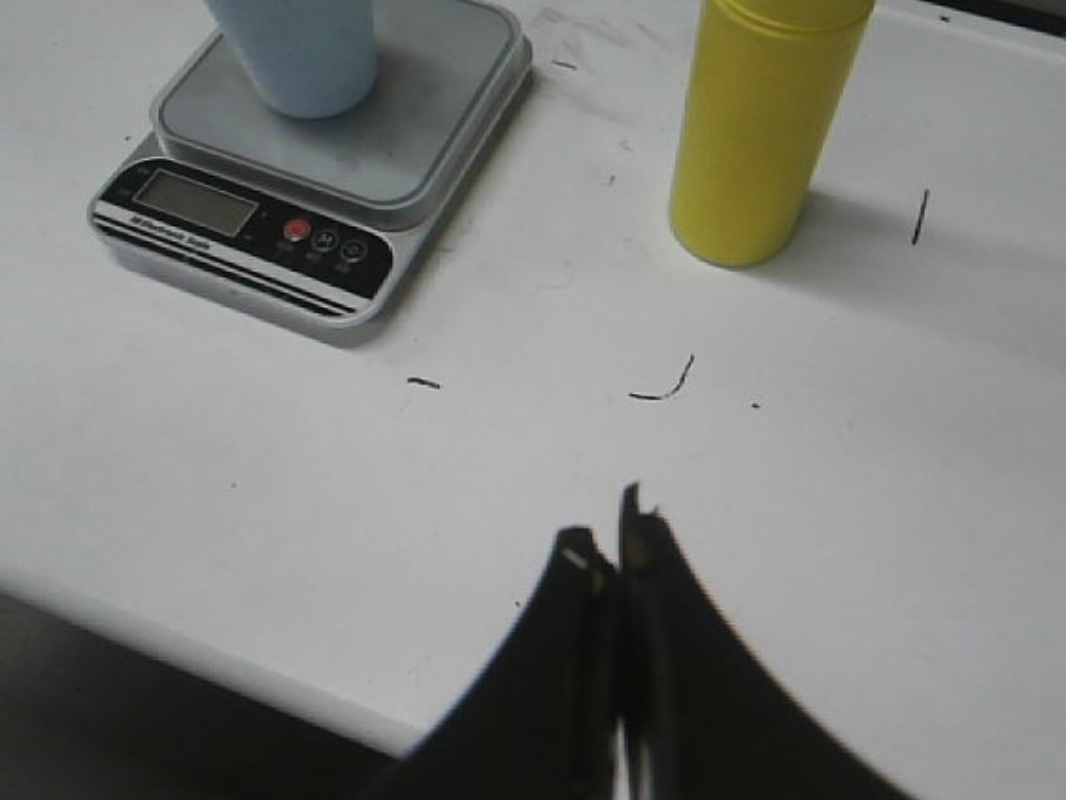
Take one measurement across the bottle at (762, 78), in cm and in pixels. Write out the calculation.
True size ≈ 5.8 cm
Endpoints: (693, 63), (838, 96)
Size in the image = sqrt((838 - 693)^2 + (96 - 63)^2) = 149 px
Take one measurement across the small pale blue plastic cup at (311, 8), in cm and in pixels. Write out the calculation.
True size ≈ 6.2 cm
Endpoints: (216, 17), (370, 4)
Size in the image = sqrt((370 - 216)^2 + (17 - 4)^2) = 155 px
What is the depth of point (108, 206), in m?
0.43
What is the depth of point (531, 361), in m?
0.42
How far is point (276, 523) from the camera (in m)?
0.38
